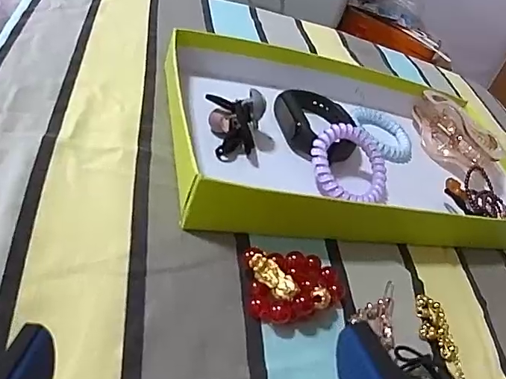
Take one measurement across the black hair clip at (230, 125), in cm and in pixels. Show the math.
Real span ≈ 2.8 cm
Edge pixels: (211, 128), (257, 122)
Span in the image = √((257 - 211)² + (128 - 122)²) = 46 px
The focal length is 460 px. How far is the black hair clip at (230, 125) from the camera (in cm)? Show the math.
Distance from the camera = focal length × real span / span in the image = 460 × 2.8 / 46 = 28.0 cm
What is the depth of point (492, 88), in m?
1.290
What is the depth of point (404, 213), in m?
0.228
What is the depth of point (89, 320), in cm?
17.6
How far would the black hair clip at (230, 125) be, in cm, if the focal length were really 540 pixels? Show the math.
Distance from the camera = focal length × real span / span in the image = 540 × 2.8 / 46 = 32.9 cm
